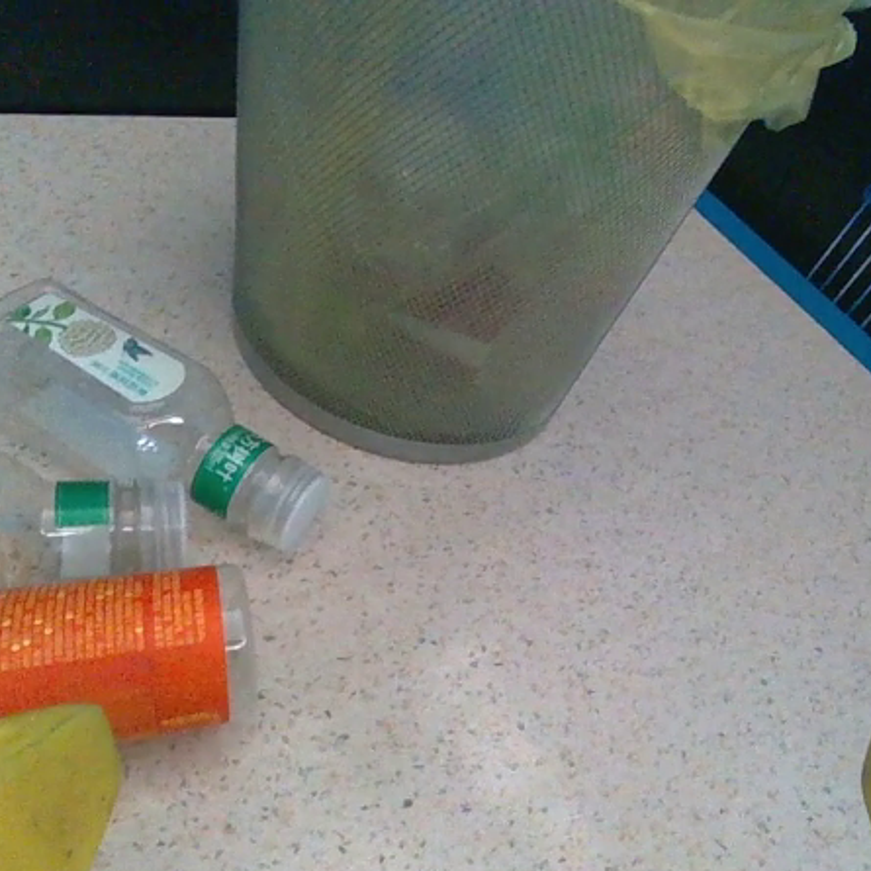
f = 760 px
Operator: Should the gripper head left in the camera's view if it wants to get sideways closer to the white-capped bottle at (67, 376)?
(A) yes
(B) no
Robot: A
Operator: Suppose the robot wants the white-capped bottle at (67, 376) to leave its view as fast as possible. Should it rotate the camera right or left?
(A) right
(B) left
Robot: A
